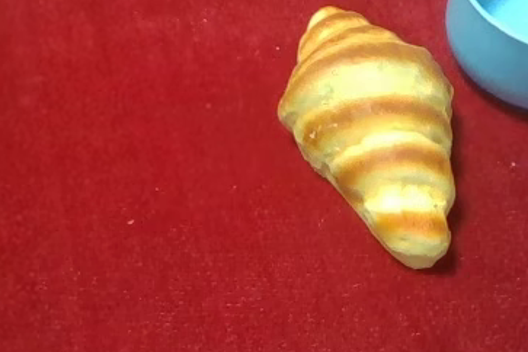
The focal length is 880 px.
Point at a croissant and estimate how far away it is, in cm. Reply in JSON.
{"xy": [365, 102], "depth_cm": 38.1}
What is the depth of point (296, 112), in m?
0.397
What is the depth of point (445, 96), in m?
0.397
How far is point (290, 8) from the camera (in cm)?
46.9
